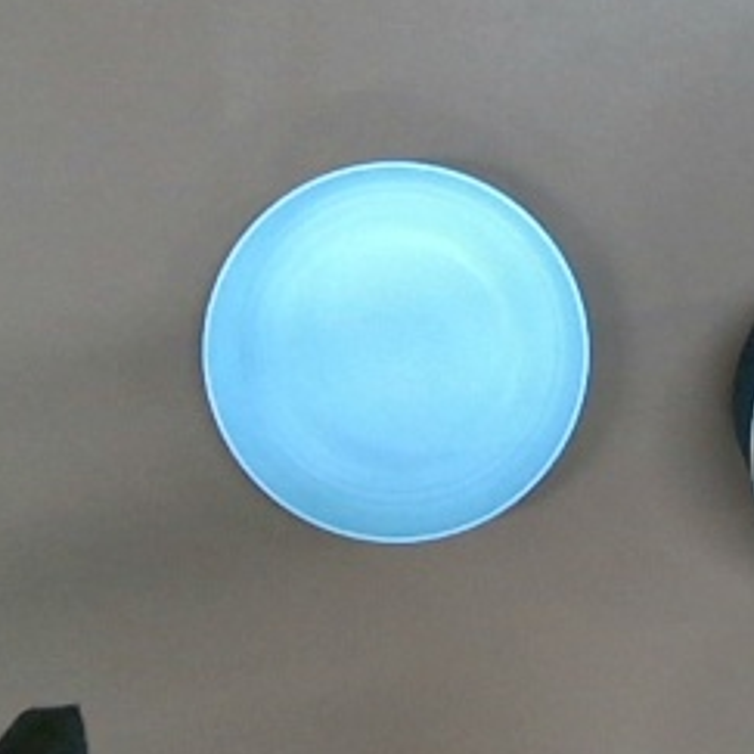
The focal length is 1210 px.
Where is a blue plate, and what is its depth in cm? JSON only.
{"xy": [395, 352], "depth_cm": 64.6}
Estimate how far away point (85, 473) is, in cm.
66.1
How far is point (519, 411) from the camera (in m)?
0.647
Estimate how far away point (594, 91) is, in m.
0.629
